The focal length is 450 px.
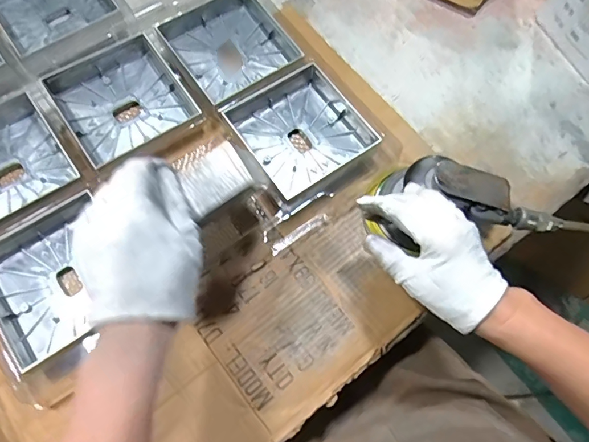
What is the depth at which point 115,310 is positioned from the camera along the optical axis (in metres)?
0.291

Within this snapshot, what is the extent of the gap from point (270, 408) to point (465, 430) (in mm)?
183

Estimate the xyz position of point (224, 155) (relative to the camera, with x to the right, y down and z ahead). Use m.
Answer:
(-0.051, -0.048, 0.327)

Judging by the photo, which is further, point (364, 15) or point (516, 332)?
point (364, 15)

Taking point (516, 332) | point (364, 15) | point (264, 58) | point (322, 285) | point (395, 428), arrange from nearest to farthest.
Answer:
point (516, 332), point (395, 428), point (322, 285), point (264, 58), point (364, 15)

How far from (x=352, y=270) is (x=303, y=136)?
0.173 meters

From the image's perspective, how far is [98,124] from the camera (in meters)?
0.537

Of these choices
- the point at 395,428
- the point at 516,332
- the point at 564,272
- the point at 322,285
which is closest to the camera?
the point at 516,332

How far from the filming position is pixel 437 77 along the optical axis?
61.6cm

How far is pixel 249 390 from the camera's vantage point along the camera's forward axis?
44.8 cm

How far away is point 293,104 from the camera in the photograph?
0.564 m

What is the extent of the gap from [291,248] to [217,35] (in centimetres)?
30.7

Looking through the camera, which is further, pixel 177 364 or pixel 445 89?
pixel 445 89

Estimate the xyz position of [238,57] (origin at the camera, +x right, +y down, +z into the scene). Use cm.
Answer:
(-7.3, -21.2, 58.4)

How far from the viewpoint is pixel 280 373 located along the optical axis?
17.97 inches

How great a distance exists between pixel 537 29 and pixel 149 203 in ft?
2.086

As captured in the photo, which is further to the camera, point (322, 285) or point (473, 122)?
point (473, 122)

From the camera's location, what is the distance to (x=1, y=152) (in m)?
0.520

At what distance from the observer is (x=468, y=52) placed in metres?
0.635

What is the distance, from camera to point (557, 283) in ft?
4.268

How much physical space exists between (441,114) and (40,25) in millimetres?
548

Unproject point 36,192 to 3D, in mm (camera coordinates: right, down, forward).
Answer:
(-289, -32, 503)

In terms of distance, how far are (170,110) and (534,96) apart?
1.591ft
